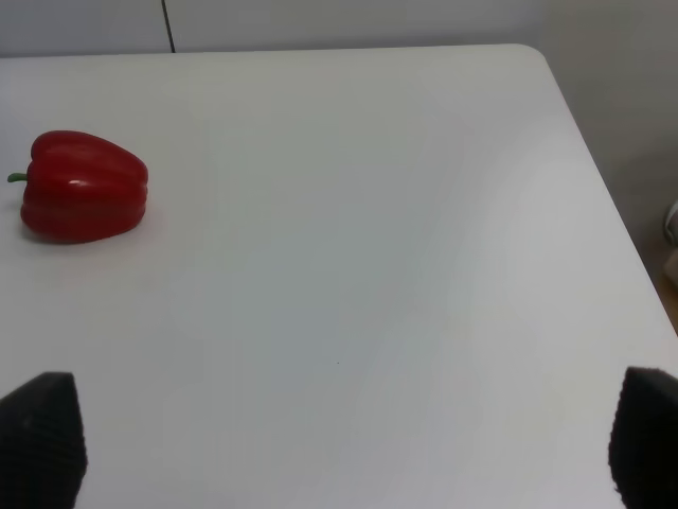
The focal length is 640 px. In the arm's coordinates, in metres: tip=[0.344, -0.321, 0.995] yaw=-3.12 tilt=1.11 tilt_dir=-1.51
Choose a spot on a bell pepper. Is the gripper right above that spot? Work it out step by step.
Bell pepper: pixel (84, 200)
Going straight down, the gripper lands: below the picture
Gap right in the picture ≈ -0.196 m
Gap up in the picture ≈ 0.276 m
Picture right, in the arm's axes = (cos(yaw), sin(yaw)) = (cos(-3.12), sin(-3.12)) = (-1.000, -0.022)
Picture up, in the arm's axes = (-sin(yaw), cos(yaw)) = (0.022, -1.000)
Move = gap right · picture right + gap up · picture up = -0.196 · (-1.000, -0.022) + 0.276 · (0.022, -1.000) = (0.202, -0.272) m
New position = tip + move = (0.344, -0.321) + (0.202, -0.272) = (0.546, -0.593) m
Length of the move = √(0.202² + (-0.272)²) = 0.339 m
Lined up (within 0.02 m)? 0.339 ≥ 0.02, so no
